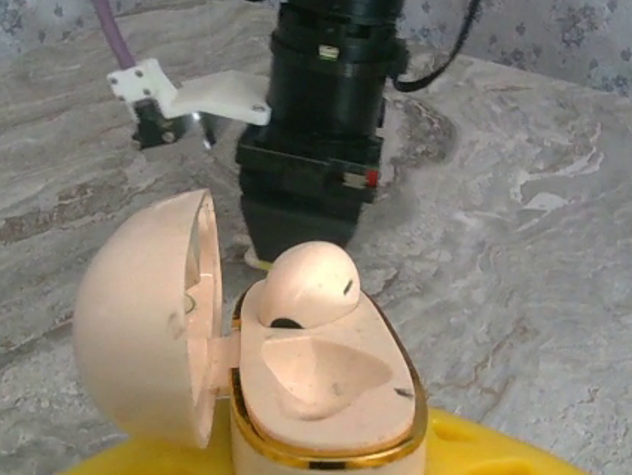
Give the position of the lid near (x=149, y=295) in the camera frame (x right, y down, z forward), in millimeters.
(-15, 7, 57)
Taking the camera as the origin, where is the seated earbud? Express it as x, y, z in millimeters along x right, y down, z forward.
(1, 8, 70)
